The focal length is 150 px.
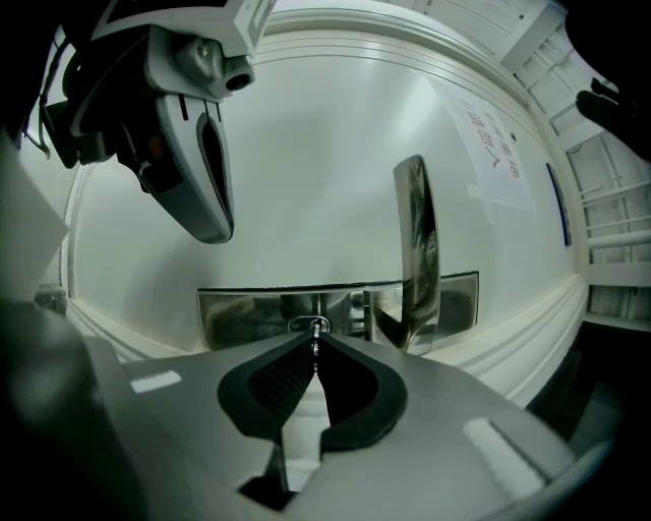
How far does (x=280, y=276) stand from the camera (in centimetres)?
15.2

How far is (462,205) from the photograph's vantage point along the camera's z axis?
15.2 centimetres

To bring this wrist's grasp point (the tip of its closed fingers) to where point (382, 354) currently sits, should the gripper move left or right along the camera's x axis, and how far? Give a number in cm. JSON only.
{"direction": "right", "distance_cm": 4.0}

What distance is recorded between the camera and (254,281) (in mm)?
152

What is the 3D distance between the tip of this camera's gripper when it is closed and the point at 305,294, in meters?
0.039

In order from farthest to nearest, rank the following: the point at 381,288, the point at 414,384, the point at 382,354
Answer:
the point at 381,288 → the point at 382,354 → the point at 414,384

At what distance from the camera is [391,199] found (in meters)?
0.154

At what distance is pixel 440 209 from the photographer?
15.3cm

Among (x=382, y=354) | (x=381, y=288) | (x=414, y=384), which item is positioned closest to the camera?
(x=414, y=384)

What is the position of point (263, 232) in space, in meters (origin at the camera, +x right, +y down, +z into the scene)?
(-0.063, -0.025, 0.155)

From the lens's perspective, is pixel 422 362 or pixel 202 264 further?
pixel 202 264

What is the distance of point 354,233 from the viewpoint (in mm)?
154

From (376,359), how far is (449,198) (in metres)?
0.198

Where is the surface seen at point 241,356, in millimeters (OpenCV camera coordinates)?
(-43, 52, 66)

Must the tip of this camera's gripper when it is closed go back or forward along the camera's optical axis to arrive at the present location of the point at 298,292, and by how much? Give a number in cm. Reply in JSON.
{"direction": "forward", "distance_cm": 3.7}

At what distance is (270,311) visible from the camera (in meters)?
0.139

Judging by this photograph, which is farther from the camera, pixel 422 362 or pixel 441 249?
pixel 441 249

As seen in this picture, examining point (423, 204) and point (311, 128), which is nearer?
point (423, 204)

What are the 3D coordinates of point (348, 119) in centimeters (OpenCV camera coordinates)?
(3.2, -17.8, 15.9)

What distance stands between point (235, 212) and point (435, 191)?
0.780 feet

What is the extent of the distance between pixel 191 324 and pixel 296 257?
0.532ft

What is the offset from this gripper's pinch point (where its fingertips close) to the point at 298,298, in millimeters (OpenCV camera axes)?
(-17, -14, 33)

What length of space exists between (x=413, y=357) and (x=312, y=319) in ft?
0.297

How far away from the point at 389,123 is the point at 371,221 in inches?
5.75

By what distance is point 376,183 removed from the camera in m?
0.155

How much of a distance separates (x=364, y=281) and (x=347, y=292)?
0.080 feet

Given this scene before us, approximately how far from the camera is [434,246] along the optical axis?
7.6 centimetres
